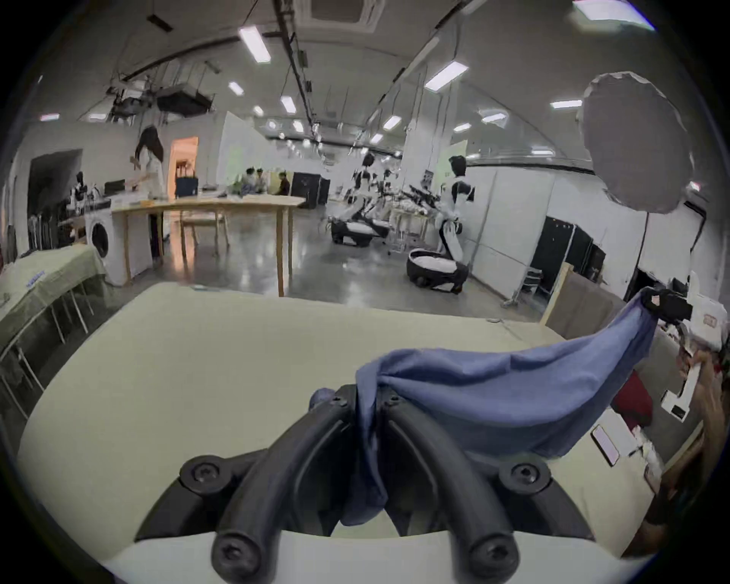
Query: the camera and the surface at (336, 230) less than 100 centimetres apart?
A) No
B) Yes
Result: A
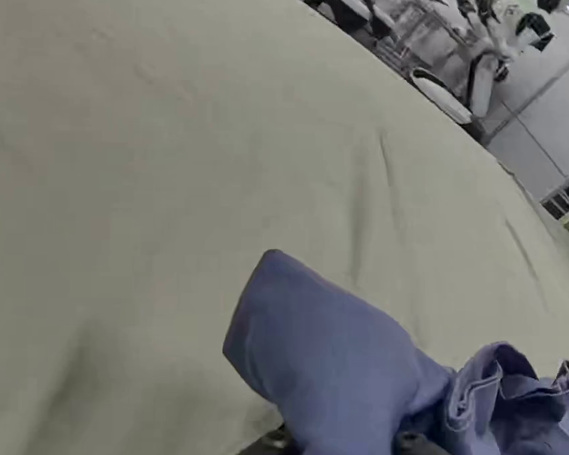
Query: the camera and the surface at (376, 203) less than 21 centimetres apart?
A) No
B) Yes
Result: A
